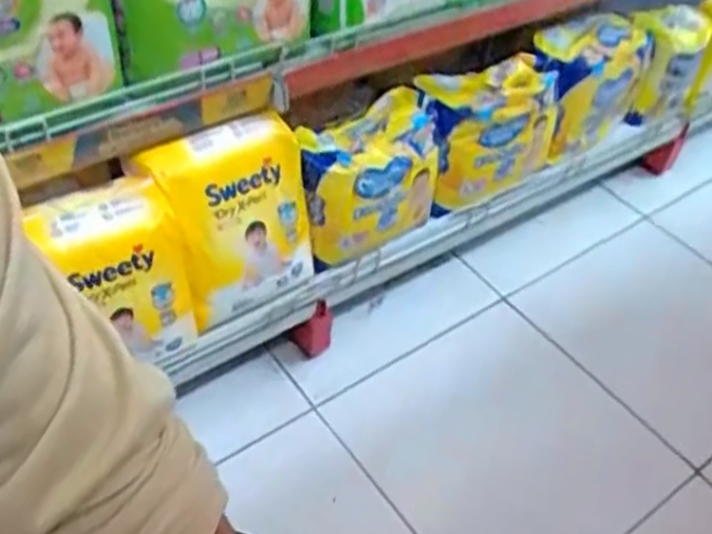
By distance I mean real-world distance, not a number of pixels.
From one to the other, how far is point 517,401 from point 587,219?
390 millimetres

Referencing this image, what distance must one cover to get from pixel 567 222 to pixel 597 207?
7.3cm

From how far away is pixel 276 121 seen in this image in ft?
2.911

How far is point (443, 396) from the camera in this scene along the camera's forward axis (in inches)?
54.72

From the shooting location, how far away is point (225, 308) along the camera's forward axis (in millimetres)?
962

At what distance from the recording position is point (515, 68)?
115.9cm

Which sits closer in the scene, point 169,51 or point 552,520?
point 169,51

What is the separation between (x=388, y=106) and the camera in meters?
1.037

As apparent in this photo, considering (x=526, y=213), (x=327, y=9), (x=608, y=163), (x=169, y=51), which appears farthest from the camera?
(x=608, y=163)

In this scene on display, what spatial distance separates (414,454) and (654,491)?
42.8cm

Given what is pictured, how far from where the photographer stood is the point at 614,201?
1.458 meters

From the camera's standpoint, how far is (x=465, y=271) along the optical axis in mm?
1313

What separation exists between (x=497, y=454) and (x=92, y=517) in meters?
1.209

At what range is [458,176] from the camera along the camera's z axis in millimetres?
1131

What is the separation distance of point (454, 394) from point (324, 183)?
1.926ft

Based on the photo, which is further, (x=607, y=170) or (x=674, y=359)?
(x=607, y=170)

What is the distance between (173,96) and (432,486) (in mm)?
933

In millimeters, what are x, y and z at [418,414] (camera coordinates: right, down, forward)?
(118, 281, 1407)

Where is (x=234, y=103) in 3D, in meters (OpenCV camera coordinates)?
(-0.139, -0.188, 0.850)

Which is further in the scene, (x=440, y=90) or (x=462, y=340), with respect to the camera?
(x=462, y=340)

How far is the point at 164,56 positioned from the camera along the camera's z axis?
77.7 cm

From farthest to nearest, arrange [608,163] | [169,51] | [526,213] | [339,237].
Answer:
[608,163], [526,213], [339,237], [169,51]

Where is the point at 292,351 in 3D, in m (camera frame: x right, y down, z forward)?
(-0.099, 0.131, 1.154)
